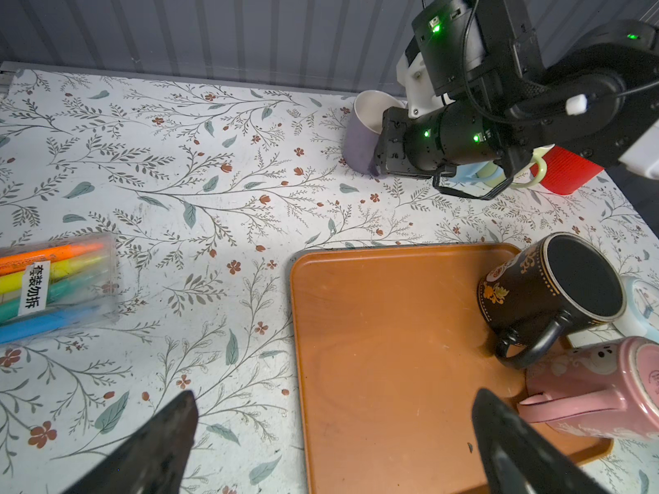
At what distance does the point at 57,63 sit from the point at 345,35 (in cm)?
47.9

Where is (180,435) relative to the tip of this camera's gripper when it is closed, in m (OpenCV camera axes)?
(-0.046, 0.003, -0.009)

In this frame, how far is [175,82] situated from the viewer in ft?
1.541

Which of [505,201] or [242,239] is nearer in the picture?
[242,239]

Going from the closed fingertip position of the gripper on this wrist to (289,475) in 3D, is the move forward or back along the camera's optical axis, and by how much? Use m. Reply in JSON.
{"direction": "forward", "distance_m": 0.167}

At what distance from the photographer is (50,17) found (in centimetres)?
41.2

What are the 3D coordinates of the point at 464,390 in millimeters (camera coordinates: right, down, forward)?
(163, 161, 329)

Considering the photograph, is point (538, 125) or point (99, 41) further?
point (99, 41)

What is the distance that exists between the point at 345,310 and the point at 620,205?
2.184 ft

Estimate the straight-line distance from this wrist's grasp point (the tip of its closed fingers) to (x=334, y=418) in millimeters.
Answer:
225

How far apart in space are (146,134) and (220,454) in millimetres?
400

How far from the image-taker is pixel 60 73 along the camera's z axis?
42.5cm

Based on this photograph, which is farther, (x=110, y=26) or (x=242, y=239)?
(x=110, y=26)

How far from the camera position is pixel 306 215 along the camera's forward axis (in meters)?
0.402

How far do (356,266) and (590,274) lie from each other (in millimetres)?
265

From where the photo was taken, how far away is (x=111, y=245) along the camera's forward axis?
0.312 m

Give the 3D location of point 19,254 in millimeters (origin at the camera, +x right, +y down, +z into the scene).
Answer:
(-315, 7, 287)

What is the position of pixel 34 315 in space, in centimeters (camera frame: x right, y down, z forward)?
(-27.6, 6.0, 26.5)

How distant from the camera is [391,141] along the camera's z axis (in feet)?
1.029

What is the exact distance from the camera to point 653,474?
1.088ft

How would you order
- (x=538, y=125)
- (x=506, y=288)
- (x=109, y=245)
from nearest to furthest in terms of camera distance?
(x=538, y=125) → (x=109, y=245) → (x=506, y=288)

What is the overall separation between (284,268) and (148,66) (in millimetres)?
428

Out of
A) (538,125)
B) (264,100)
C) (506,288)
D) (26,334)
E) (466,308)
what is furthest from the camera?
(264,100)

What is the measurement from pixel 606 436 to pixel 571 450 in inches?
2.27

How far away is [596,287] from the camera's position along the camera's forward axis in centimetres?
29.9

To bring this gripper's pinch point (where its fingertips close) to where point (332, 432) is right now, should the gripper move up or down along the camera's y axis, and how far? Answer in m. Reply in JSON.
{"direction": "down", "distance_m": 0.125}

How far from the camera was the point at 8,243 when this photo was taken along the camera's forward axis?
0.997ft
